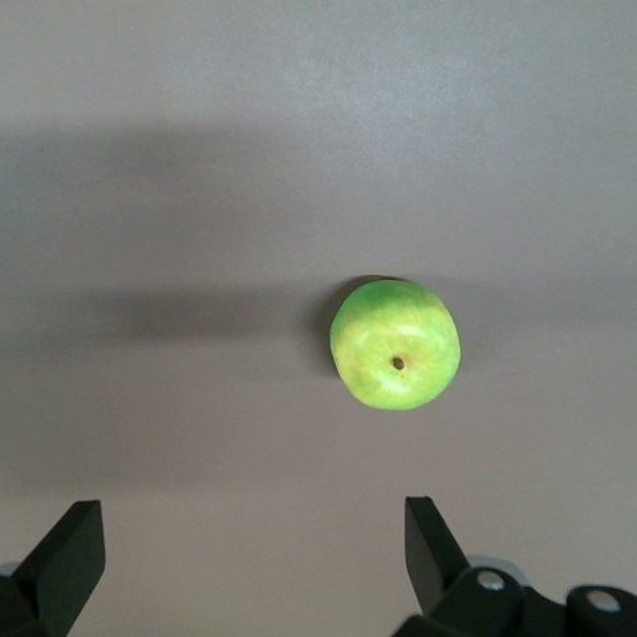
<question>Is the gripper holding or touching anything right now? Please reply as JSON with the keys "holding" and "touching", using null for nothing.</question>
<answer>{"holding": null, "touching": null}</answer>
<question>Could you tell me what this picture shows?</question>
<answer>A green apple sits alone on a plain grey surface, with the black jaws of a gripper reaching in from the bottom edge.</answer>
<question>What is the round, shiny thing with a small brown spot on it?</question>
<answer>A green apple</answer>
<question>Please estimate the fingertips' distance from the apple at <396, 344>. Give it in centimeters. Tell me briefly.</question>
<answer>The fingertips are 16.4 centimetres from the apple at <396, 344>.</answer>
